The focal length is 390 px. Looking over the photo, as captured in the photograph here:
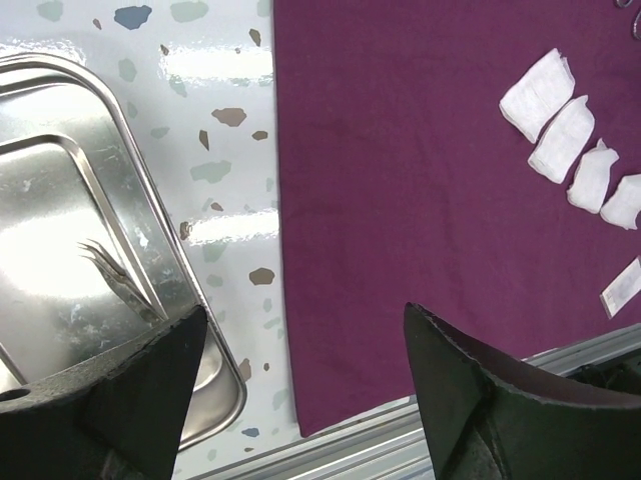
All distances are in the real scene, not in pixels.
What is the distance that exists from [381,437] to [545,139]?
1.072 ft

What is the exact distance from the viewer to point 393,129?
29.2cm

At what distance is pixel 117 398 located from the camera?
8.2cm

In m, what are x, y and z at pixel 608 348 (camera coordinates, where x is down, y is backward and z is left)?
(0.140, -0.512, -0.374)

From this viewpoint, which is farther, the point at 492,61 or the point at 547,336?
the point at 547,336

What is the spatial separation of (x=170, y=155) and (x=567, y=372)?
523 millimetres

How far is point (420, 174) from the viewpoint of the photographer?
31.3 centimetres

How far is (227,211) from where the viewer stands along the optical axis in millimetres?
265

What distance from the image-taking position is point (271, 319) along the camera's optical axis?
30.3 cm

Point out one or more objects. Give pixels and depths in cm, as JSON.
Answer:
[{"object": "tray", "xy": [172, 225], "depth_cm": 24.9}]

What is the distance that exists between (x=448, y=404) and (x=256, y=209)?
0.201 metres

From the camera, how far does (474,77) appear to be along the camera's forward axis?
0.305 meters

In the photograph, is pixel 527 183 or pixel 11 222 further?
pixel 527 183

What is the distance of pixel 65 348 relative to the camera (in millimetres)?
250

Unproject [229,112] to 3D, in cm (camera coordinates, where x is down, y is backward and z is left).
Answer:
(-8.3, -24.6, 6.1)

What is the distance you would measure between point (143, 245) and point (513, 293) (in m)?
0.347

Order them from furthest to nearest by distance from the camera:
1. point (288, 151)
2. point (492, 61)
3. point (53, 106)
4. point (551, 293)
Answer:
point (551, 293), point (492, 61), point (288, 151), point (53, 106)

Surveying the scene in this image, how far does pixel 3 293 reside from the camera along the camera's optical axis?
8.95 inches
